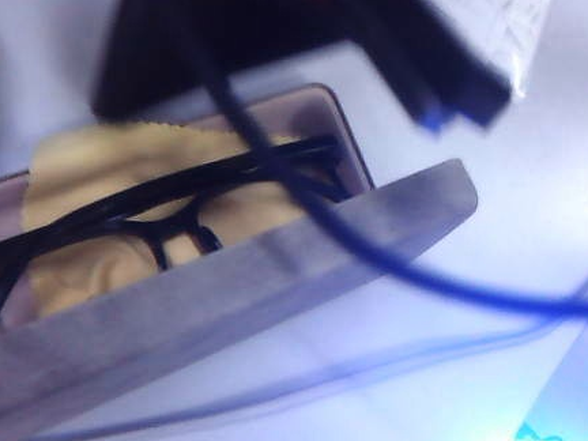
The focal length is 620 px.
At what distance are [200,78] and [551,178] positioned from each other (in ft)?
0.617

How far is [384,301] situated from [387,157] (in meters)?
0.063

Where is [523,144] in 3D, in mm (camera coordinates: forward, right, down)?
(290, 108, -36)

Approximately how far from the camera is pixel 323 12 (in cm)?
13.8

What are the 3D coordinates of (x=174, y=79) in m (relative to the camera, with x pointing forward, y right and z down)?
(0.183, -0.035, -0.041)

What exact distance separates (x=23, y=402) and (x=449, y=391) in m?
0.177

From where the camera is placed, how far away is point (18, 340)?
136 millimetres

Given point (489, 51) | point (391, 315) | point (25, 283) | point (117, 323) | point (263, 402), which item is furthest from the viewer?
point (489, 51)

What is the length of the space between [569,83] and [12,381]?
28.0 cm

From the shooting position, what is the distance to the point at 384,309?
0.837 ft

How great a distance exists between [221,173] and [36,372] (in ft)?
0.320

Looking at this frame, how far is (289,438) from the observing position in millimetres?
234

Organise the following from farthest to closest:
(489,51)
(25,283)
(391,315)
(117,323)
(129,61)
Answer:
(489,51) > (391,315) > (25,283) > (129,61) > (117,323)

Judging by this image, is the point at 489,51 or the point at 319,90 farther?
the point at 489,51

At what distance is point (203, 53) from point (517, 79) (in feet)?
0.588

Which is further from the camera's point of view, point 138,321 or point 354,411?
point 354,411

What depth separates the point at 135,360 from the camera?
0.146 metres

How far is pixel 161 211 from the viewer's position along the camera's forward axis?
0.736 feet

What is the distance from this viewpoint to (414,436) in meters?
0.249

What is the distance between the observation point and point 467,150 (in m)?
0.281

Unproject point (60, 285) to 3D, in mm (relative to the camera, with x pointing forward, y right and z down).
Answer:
(215, -80, 22)

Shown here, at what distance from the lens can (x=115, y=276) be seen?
0.719ft

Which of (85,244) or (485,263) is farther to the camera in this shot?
(485,263)
